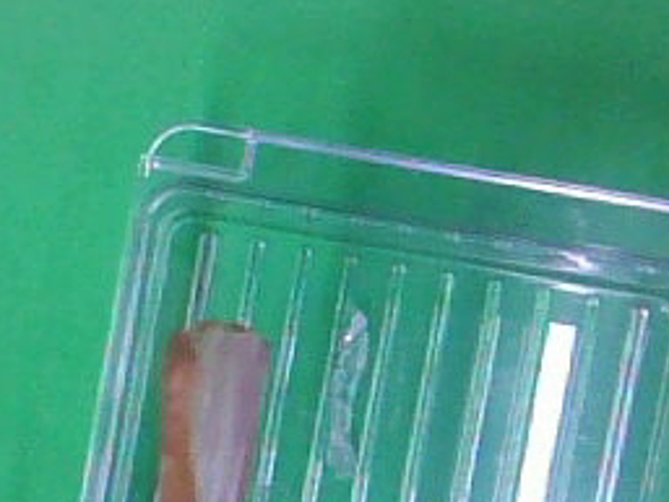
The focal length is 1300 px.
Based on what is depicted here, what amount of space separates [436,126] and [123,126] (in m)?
0.071

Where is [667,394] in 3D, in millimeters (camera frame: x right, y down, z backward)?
(75, 33, -311)

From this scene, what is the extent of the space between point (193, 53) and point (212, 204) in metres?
0.034

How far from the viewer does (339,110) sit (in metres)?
0.300

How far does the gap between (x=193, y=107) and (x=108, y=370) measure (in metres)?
0.063

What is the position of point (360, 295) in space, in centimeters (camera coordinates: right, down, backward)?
(0.6, 1.0, -30.1)

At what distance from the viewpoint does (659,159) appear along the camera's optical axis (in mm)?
310

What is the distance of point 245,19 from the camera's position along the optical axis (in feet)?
0.972

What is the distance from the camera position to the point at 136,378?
0.291 m

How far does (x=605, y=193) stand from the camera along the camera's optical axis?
28.2cm

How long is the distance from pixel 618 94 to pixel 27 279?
140 millimetres

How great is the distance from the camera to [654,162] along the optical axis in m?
0.310

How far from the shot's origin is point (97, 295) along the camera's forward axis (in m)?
0.293

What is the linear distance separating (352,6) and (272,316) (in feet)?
0.236

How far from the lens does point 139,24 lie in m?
0.293

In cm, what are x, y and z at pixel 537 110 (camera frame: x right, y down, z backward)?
(4.5, -3.1, -30.6)

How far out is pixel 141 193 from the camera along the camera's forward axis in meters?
0.293

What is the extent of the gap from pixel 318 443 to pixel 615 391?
0.068 metres
